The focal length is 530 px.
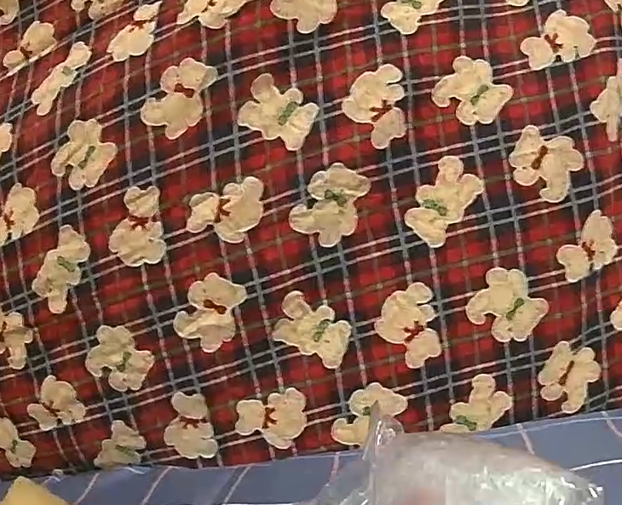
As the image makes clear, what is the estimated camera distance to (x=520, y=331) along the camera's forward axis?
46.6 cm

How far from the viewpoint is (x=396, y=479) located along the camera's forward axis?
106 millimetres

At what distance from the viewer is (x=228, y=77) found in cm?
48.0

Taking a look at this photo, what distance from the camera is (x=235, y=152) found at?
488 millimetres

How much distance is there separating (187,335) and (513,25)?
439 millimetres

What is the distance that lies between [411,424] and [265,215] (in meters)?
0.247

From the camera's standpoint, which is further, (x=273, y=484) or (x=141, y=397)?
(x=141, y=397)

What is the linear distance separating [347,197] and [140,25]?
11.58 inches

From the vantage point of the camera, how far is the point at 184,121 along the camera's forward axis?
0.485 metres

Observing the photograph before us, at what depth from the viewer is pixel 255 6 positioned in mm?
470

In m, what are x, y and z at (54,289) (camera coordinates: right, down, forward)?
(-0.269, 0.021, 0.503)

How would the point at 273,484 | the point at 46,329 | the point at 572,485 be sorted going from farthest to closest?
the point at 46,329 → the point at 273,484 → the point at 572,485

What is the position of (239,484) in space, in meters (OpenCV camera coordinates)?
(-0.071, 0.202, 0.434)

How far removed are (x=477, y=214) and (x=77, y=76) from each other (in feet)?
1.445

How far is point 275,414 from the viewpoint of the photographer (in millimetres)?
503

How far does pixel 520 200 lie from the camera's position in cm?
46.5

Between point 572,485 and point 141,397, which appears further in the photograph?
point 141,397

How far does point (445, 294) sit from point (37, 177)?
439 mm

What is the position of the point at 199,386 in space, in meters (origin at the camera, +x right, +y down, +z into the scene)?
(-0.113, 0.126, 0.503)

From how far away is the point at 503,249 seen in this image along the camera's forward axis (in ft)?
1.539

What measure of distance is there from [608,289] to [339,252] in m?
0.267

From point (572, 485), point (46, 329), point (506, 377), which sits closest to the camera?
point (572, 485)
